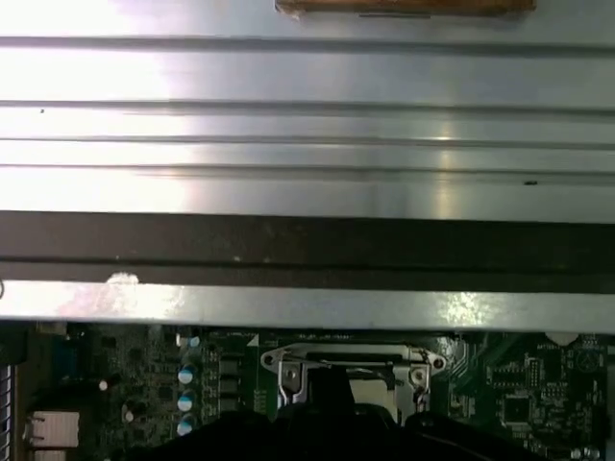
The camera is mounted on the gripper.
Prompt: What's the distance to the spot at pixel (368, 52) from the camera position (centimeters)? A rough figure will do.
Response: 23 cm

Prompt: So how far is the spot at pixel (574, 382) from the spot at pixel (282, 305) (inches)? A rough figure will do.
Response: 9 in

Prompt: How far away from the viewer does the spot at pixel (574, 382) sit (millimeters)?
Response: 212 mm

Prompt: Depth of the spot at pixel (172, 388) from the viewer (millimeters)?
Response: 211 mm

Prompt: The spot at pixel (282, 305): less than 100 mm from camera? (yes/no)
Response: Yes

